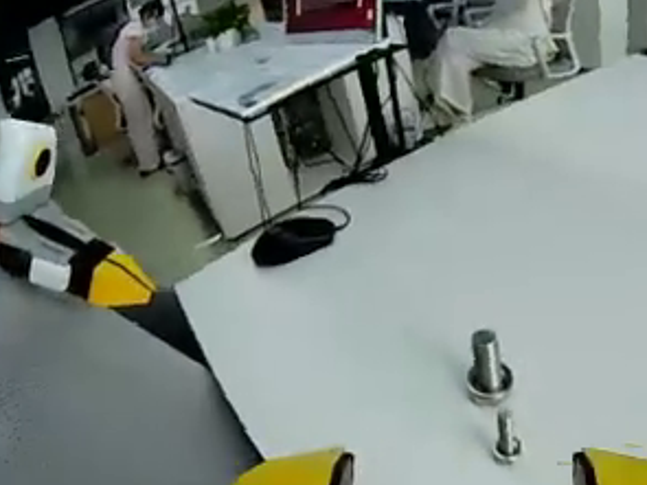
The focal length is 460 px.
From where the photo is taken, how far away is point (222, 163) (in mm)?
2361

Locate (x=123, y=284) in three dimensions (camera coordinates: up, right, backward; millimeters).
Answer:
(-30, -154, -330)

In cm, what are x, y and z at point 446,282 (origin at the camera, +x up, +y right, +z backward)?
(-4.1, 12.8, -47.1)

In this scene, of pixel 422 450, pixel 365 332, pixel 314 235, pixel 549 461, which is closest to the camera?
pixel 549 461

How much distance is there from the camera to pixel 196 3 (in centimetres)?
449.7

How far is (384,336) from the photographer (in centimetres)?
43.5

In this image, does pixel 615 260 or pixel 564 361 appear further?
pixel 615 260

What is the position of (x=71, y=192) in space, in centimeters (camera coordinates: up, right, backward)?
(54.9, -282.9, -456.8)

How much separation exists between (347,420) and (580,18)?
3802 millimetres

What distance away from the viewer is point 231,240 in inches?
100.03

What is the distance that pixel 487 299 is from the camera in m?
0.430

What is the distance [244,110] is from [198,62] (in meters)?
2.884

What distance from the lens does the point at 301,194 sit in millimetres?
2529

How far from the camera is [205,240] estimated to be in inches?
103.22

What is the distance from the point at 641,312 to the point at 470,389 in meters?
0.181

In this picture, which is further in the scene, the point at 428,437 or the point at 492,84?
the point at 492,84

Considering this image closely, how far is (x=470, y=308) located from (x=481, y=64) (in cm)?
230.5

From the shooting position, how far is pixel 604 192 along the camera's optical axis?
51.2 centimetres

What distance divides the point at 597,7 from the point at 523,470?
149.01 inches

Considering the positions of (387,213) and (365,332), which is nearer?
(365,332)

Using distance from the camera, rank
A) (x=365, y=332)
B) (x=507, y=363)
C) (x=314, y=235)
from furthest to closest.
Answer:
(x=314, y=235) → (x=365, y=332) → (x=507, y=363)

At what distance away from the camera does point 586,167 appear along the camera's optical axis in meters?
0.572

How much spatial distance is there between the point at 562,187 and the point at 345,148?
2236 millimetres
